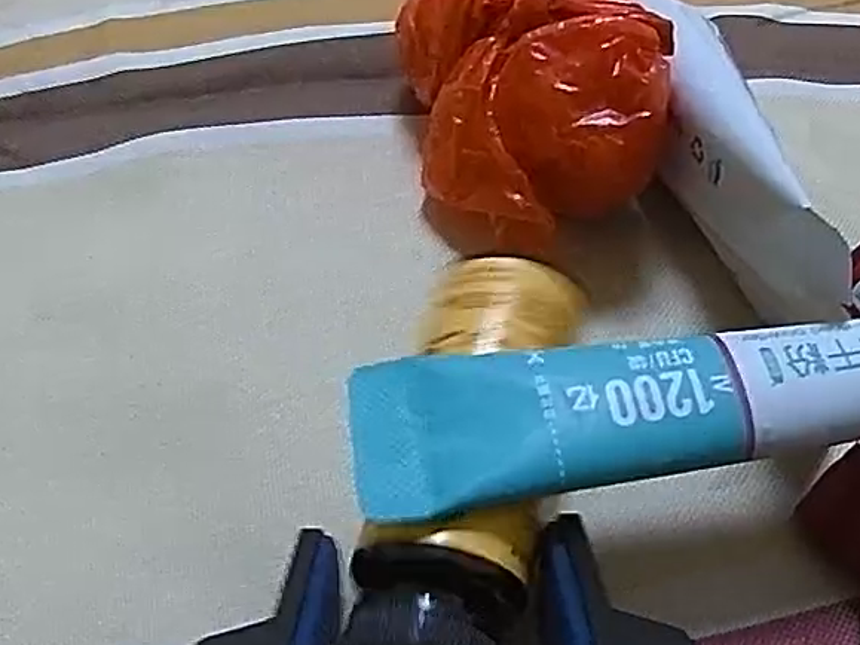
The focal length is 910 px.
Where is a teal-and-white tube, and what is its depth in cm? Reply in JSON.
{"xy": [444, 436], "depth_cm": 10.9}
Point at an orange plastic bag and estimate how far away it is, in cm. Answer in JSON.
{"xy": [536, 67], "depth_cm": 15.0}
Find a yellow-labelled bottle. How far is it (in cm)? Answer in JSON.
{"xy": [444, 590], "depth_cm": 10.7}
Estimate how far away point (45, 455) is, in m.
0.14
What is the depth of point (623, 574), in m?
0.13
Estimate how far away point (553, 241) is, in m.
0.17
